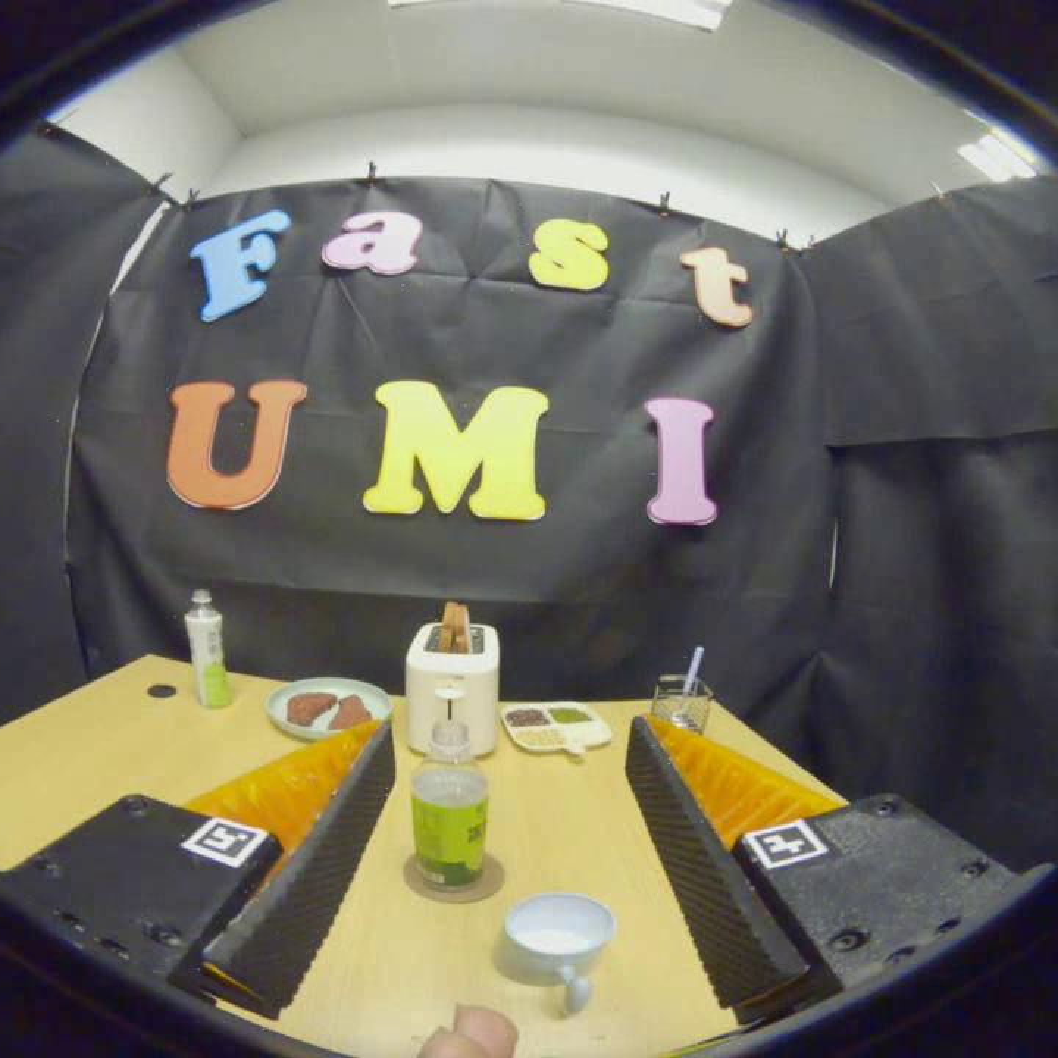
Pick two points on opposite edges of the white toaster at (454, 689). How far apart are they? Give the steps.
Real size ≈ 12.0 cm
Opposite edges: (404, 689), (497, 689)
Size in the image = 497 − 404 = 93 px
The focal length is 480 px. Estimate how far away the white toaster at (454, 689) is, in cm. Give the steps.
Depth = focal length × real size / size in the image = 480 × 12.0 / 93 = 61.9 cm
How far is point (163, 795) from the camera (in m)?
0.333
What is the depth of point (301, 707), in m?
0.641
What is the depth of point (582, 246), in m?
0.937
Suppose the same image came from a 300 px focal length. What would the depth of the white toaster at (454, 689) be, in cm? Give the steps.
Depth = focal length × real size / size in the image = 300 × 12.0 / 93 = 38.7 cm
